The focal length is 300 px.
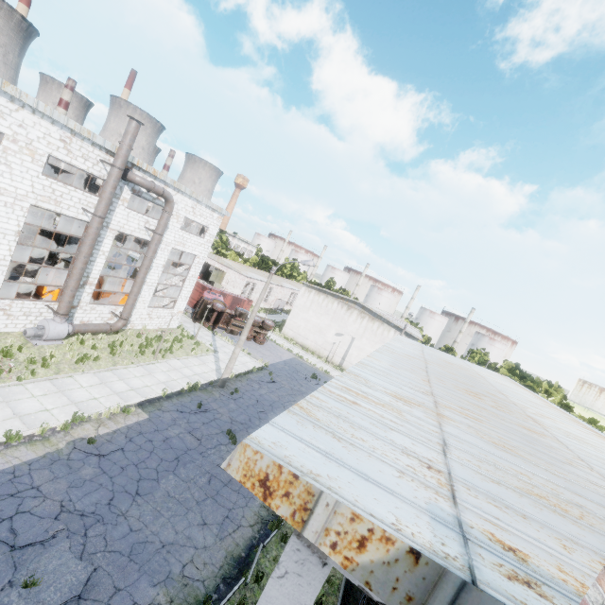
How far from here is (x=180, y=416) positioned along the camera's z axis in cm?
1580

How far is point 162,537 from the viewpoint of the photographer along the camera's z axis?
31.8 feet

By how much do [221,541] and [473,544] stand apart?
37.3 ft

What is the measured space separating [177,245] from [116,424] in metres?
14.0

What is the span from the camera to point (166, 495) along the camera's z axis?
11141 millimetres

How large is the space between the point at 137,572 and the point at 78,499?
3.04 metres

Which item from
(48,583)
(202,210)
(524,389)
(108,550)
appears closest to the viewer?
(48,583)

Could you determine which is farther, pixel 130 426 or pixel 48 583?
pixel 130 426

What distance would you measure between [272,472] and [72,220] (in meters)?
40.1

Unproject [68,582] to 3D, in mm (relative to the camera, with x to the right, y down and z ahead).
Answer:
(-5858, 7018, 7574)

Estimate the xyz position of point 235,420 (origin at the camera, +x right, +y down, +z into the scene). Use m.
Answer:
(-3.91, 6.90, 17.73)

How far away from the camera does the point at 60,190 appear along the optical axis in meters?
15.3

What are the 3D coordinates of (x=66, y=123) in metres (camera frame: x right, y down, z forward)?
(-11.03, -8.37, 14.14)

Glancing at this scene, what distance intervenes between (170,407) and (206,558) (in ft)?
26.2

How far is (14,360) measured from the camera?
14273 mm

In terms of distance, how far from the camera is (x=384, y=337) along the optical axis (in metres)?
37.6

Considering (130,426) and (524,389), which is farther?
(524,389)

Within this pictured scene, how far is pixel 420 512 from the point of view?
217 cm

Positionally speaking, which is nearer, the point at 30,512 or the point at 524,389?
the point at 30,512

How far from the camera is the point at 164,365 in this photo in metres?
20.1

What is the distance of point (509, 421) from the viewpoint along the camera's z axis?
6.35 m

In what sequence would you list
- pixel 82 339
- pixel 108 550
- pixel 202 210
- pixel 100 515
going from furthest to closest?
pixel 202 210
pixel 82 339
pixel 100 515
pixel 108 550

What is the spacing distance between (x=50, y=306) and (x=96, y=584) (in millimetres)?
14957
